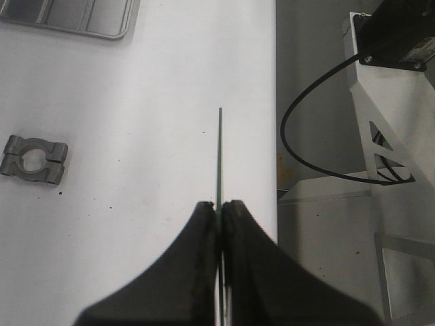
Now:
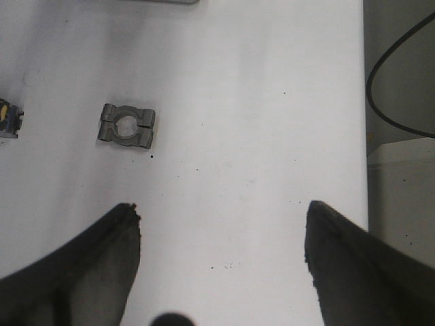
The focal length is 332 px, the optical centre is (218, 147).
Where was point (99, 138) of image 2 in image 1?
[1, 172]
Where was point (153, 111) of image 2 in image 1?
[66, 145]
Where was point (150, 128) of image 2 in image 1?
[61, 163]
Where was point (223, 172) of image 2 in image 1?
[139, 210]
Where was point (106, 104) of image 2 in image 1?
[12, 136]
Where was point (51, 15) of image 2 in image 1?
out of view
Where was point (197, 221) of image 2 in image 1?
[107, 264]
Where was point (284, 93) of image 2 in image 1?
[203, 132]
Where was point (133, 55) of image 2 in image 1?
[48, 85]
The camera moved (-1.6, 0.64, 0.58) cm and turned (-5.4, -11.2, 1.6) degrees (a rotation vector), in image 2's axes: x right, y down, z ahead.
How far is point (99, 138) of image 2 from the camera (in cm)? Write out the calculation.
In image 1: (1, 172)
Lens distortion: small
With the camera's turn undone = (1, 172) rotated by (5.4, 11.2, -1.6) degrees = (85, 144)
Disparity in x = 85 - 99 = -14 px
Pixels from centre = 85 - 218 = -133 px
Depth = (focal length · move right - pixels from centre · move ahead) / disparity = (332 · (-1.6) - (-133) · 0.58) / (-14) = (-531.2 - (-77.14)) / (-14) = -454.06 / (-14) = 32.4 cm
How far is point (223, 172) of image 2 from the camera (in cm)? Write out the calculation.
In image 1: (139, 210)
Lens distortion: small
With the camera's turn undone = (139, 210) rotated by (5.4, 11.2, -1.6) degrees = (207, 178)
Disparity in x = 207 - 223 = -16 px
Pixels from centre = 207 - 218 = -11 px
Depth = (focal length · move right - pixels from centre · move ahead) / disparity = (332 · (-1.6) - (-11) · 0.58) / (-16) = (-531.2 - (-6.38)) / (-16) = -524.82 / (-16) = 32.8 cm
